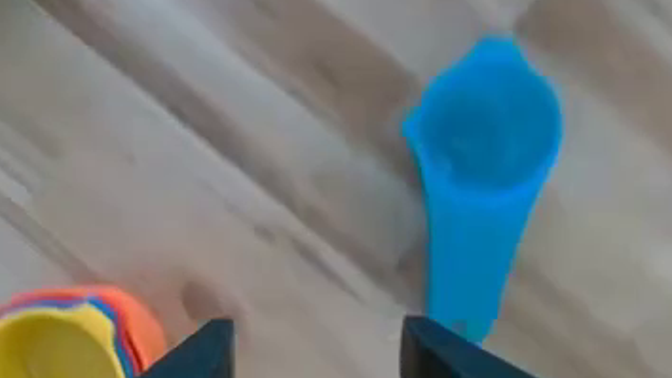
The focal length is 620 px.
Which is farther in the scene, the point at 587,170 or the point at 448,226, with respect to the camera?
the point at 587,170

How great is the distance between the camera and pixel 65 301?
9.60 inches

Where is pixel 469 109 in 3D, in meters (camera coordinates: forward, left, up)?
(0.286, -0.058, 0.035)

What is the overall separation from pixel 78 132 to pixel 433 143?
0.18 metres

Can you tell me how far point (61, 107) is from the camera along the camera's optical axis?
30.6 cm

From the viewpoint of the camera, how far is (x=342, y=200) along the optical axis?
0.998 ft

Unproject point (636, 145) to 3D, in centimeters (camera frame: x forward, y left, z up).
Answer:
(30.5, -13.8, 1.9)

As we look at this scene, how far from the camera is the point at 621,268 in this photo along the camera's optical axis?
0.996ft

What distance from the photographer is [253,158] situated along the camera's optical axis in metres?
0.30

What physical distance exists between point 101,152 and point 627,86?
0.26 metres

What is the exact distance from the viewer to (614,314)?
30.3cm

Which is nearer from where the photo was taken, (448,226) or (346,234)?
(448,226)

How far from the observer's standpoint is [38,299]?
9.64 inches

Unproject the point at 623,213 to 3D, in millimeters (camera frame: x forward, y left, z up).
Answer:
(304, -134, -12)

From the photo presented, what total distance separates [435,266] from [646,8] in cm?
15.4

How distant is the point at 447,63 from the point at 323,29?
61 millimetres

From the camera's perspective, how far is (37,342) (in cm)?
26.2

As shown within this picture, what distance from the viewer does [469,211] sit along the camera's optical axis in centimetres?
27.8

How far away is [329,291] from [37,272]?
0.501 feet

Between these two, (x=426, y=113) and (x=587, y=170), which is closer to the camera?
(x=426, y=113)

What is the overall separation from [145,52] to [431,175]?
15.4cm
